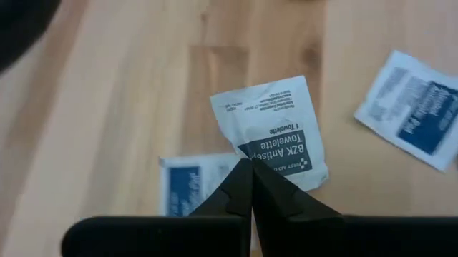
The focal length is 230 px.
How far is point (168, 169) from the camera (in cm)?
13.2
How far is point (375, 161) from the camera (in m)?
0.12
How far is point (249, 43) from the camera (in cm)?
14.5
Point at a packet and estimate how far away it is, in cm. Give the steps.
Location: (265, 113)
Edge pixels: (234, 148), (317, 129)
Size in pixels = √((317 − 234)² + (148 − 129)²) = 85 px
Physical size ≈ 4.5 cm
Distance from the camera = focal length × physical size ÷ size in pixels = 230 × 4.5 ÷ 85 = 12.2 cm
